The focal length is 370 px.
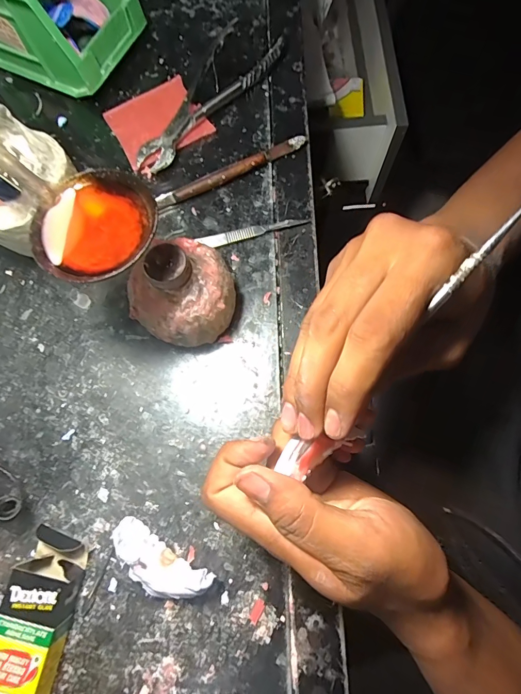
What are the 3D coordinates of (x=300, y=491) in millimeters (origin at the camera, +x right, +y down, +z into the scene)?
(19, 67, 171)

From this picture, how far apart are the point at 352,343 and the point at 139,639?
0.803ft

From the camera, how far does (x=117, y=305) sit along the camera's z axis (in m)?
0.310

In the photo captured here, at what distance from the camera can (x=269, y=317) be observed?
0.990ft

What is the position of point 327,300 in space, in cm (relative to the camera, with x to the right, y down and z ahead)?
(3.0, -2.1, 16.6)

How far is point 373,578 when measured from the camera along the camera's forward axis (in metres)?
0.160

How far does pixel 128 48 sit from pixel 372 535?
460 mm

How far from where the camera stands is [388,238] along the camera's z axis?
0.167m

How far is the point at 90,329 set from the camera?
1.003 feet

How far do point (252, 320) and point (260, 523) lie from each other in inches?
6.39

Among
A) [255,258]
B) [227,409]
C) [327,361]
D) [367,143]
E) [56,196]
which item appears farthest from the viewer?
[367,143]

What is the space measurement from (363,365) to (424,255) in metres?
0.051

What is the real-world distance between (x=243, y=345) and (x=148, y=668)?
225 mm

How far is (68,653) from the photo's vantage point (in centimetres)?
24.4

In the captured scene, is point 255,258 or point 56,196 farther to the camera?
point 255,258

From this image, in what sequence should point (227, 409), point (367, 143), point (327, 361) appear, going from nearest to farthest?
point (327, 361) < point (227, 409) < point (367, 143)

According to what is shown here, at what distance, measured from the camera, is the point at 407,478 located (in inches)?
12.58

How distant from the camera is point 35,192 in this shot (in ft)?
0.690

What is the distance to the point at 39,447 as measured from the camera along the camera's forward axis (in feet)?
0.923

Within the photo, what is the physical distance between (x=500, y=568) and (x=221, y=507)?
0.769 ft

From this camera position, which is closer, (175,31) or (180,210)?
(180,210)

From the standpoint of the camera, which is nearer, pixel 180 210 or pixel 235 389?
pixel 235 389

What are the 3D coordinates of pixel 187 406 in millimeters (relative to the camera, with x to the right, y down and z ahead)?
(-56, 46, 286)
